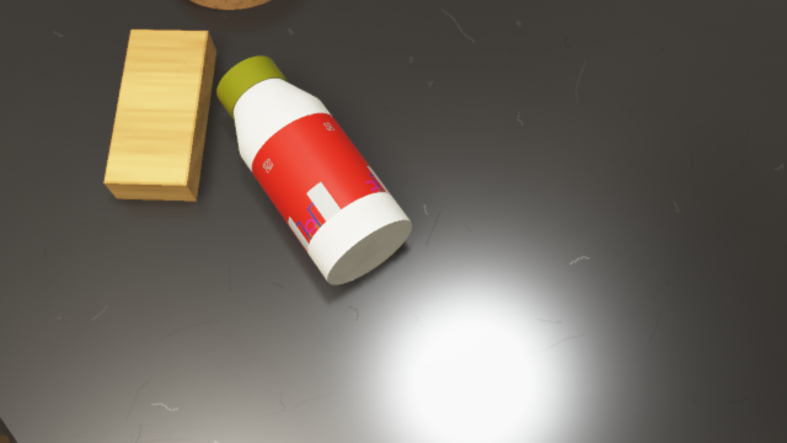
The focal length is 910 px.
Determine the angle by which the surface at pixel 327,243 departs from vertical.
48 deg.
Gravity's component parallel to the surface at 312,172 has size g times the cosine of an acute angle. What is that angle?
82 deg.
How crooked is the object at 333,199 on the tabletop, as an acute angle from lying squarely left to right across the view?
56 deg.
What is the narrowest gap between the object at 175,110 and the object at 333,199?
1 centimeter.
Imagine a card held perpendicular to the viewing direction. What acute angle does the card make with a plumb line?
69 deg.
